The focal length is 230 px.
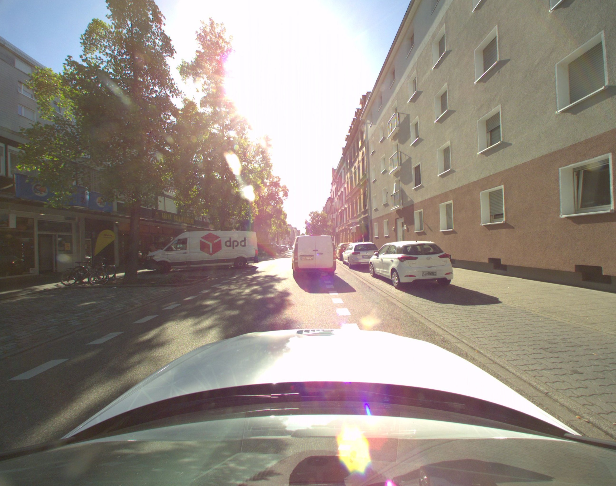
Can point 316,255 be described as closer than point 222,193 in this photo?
Yes

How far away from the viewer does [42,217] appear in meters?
12.3

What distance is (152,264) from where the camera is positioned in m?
13.5

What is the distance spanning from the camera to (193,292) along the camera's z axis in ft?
26.3

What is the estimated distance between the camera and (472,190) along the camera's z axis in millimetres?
9670

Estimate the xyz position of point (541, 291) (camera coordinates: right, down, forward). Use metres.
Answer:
(5.77, 1.24, 5.79)

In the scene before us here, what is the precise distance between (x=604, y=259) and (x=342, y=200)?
39.4 meters

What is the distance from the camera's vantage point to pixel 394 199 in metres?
17.9

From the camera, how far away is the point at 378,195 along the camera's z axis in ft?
72.2

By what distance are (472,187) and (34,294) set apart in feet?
55.6

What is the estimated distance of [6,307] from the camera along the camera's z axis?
251 inches

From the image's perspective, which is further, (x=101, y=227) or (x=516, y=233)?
(x=101, y=227)

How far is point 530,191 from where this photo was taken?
23.5 feet

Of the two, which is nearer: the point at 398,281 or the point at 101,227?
the point at 398,281

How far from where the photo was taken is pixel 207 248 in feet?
48.1

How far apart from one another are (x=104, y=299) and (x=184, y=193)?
13068mm

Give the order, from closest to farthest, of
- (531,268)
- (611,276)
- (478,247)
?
(611,276) < (531,268) < (478,247)

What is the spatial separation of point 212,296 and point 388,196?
16.4 metres

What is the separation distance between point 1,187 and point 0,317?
388 inches

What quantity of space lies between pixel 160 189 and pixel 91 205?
5632 mm

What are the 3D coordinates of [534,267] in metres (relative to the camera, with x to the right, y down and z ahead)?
(6.97, 0.79, 7.22)

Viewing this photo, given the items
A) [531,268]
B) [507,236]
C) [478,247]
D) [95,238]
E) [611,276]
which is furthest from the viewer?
[95,238]

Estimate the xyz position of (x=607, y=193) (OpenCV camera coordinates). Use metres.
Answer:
(6.78, -1.10, 5.29)
